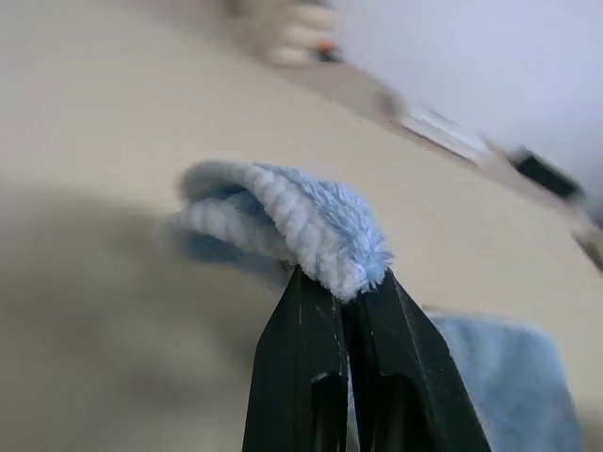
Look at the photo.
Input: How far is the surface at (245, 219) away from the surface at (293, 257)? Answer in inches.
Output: roughly 0.8 inches
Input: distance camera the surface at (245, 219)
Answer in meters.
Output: The depth is 0.096 meters.
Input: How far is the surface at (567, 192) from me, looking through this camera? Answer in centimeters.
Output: I'd estimate 83.0 centimeters.
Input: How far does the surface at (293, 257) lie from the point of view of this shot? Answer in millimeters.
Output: It's about 84 millimeters away.
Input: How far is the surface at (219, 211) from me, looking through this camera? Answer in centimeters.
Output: About 10.0 centimeters from the camera.
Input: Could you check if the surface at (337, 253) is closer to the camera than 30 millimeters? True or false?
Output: false
